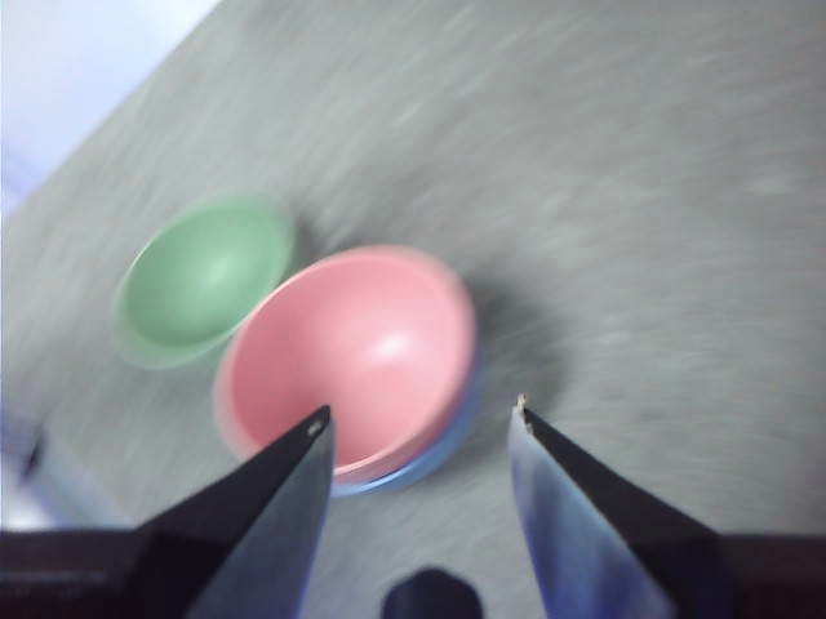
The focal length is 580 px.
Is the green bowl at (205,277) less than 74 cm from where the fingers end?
yes

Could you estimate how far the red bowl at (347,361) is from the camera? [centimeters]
Relative to the camera, the red bowl at (347,361) sits at a depth of 39.6 cm.

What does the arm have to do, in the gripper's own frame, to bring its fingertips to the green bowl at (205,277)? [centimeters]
The hand-frame displacement from the fingertips to the green bowl at (205,277) is 19.6 cm left, 9.4 cm down and 38.9 cm forward.

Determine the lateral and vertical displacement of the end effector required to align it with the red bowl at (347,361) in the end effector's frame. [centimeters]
The alignment correction needed for the red bowl at (347,361) in the gripper's frame is 5.1 cm left and 10.5 cm down.

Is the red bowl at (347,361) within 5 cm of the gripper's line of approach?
no

